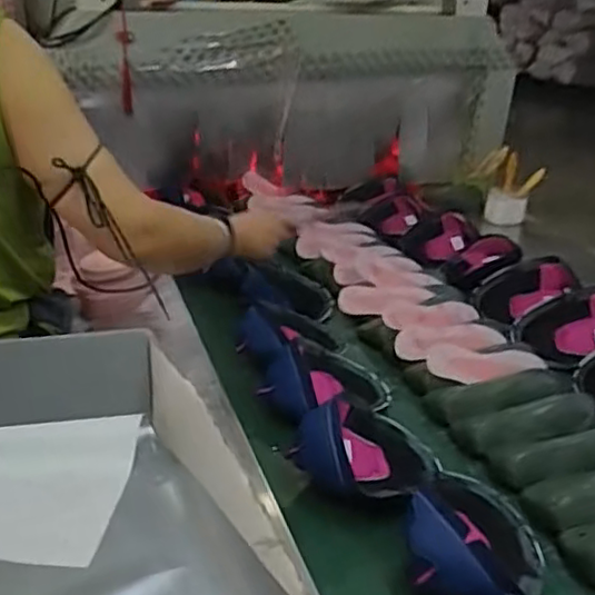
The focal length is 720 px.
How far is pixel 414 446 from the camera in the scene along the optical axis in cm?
96.8

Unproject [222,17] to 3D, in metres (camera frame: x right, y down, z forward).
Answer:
(-0.191, -0.665, 1.886)

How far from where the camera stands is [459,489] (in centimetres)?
84.5

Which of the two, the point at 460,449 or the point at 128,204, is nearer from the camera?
the point at 128,204

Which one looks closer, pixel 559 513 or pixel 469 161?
pixel 559 513

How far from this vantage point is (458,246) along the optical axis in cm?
180.5

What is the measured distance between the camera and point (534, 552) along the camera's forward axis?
2.649 feet

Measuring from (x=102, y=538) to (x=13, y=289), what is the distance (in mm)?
420

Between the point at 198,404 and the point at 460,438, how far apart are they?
1.312 feet

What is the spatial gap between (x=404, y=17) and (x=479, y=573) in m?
1.692

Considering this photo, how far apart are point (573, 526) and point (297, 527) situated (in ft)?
1.059

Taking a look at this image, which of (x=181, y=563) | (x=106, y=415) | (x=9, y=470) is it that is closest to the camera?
(x=181, y=563)

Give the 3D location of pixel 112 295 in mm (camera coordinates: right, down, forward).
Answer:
(-341, 1, 1308)

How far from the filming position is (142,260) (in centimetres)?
97.8

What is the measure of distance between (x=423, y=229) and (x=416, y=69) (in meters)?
0.511

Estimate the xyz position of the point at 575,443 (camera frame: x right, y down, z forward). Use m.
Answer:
(0.354, 0.192, 0.936)

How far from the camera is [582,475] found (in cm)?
91.1

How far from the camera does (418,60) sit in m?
2.112

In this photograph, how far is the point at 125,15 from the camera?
1.787 metres

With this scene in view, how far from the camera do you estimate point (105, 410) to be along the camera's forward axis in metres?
0.906

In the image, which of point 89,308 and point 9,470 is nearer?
point 9,470

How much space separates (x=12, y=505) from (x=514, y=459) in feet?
2.058

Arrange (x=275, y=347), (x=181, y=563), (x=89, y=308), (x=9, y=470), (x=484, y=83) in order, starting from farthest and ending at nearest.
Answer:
(x=484, y=83) > (x=89, y=308) > (x=275, y=347) > (x=9, y=470) > (x=181, y=563)
